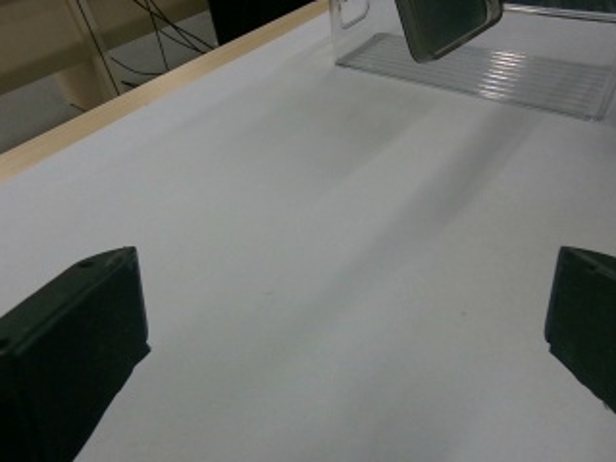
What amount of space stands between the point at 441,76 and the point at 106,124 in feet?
1.120

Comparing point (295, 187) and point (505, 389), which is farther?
point (295, 187)

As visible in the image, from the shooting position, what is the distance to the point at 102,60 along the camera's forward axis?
155.9cm

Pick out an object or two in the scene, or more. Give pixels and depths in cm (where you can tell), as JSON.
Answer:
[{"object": "clear plastic box", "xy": [520, 74]}, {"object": "phone case", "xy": [443, 24], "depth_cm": 21.2}]

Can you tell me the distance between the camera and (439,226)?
254mm

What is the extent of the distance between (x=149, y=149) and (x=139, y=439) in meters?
0.248

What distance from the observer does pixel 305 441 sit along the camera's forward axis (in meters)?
0.171

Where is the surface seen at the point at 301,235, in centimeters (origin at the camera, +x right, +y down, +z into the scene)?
(-0.4, 0.3, 26.1)

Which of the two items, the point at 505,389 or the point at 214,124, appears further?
the point at 214,124

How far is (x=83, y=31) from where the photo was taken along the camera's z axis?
1477mm

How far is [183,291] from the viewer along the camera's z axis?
237 mm

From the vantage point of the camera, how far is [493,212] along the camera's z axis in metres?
0.258

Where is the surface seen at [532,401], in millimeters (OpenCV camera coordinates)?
(94, 72, 174)

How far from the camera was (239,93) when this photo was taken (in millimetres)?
418

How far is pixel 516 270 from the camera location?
22.4 cm

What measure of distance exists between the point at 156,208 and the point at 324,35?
33.3 cm

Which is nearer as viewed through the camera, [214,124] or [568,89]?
[568,89]

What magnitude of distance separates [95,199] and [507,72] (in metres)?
0.347
